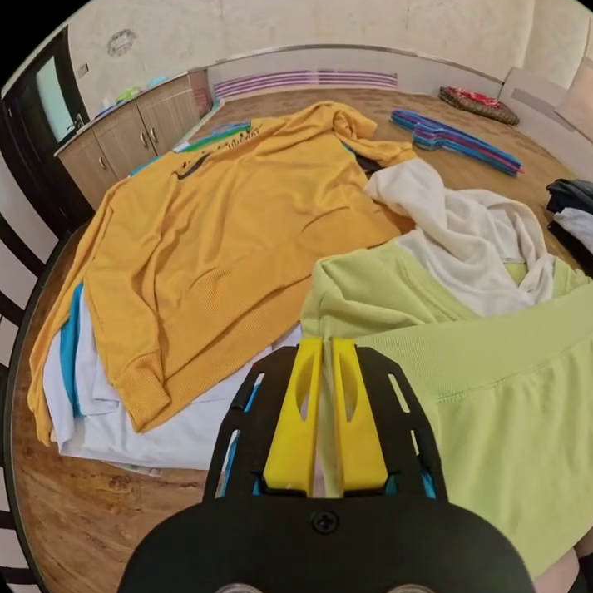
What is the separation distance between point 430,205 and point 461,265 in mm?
98

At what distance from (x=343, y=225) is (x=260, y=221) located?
4.45 inches

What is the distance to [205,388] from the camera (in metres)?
0.239

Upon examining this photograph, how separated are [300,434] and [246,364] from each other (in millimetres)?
190

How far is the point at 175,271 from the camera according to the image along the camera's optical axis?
29.9cm

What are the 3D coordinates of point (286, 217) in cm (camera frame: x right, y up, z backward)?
(-1.5, 10.8, -31.7)

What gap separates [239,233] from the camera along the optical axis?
0.319 meters

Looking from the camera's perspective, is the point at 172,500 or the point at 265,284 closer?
the point at 265,284

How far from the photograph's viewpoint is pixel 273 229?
314mm

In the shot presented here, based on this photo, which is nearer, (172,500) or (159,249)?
(159,249)

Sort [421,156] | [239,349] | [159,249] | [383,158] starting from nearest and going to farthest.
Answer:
1. [239,349]
2. [159,249]
3. [383,158]
4. [421,156]

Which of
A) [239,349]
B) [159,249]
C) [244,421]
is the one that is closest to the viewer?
[244,421]

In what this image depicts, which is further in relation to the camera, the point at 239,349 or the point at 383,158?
the point at 383,158

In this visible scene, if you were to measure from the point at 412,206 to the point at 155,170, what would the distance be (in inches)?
24.39

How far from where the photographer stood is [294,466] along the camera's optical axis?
0.057 m

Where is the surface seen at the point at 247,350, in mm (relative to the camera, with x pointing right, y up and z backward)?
(-55, -58, -251)

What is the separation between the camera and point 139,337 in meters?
0.253

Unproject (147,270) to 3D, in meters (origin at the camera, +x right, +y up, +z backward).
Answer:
(-0.211, 0.044, -0.302)

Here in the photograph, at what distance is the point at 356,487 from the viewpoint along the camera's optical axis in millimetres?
49

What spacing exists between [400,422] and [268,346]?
0.642 feet

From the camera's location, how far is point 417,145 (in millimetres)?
596

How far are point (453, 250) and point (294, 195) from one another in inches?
9.41

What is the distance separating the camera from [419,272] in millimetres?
250
